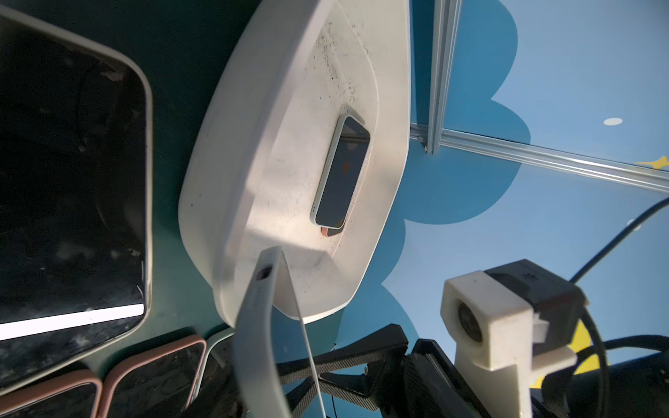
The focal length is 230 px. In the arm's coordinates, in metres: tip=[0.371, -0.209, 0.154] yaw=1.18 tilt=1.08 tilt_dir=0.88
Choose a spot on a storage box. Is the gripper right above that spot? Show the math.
Storage box: at (252, 144)
Going straight down, the gripper lands at: (220, 289)
Offset right in the picture: about 0.041 m
Offset up in the picture: about 0.055 m
Picture right, in the arm's axes = (cos(yaw), sin(yaw)) = (cos(1.18), sin(1.18)) = (0.381, 0.925)
Picture up, in the arm's axes = (-sin(yaw), cos(yaw)) = (-0.925, 0.381)
Move = offset right * picture right + offset up * picture up = 0.041 * (0.381, 0.925) + 0.055 * (-0.925, 0.381) = (-0.035, 0.059) m
Goal = tip + move = (0.371, -0.209) + (-0.035, 0.059) = (0.336, -0.150) m
Distance to move = sqrt((-0.035)^2 + 0.059^2) = 0.069 m
Lined up (within 0.02 m)? 0.069 >= 0.02, so no
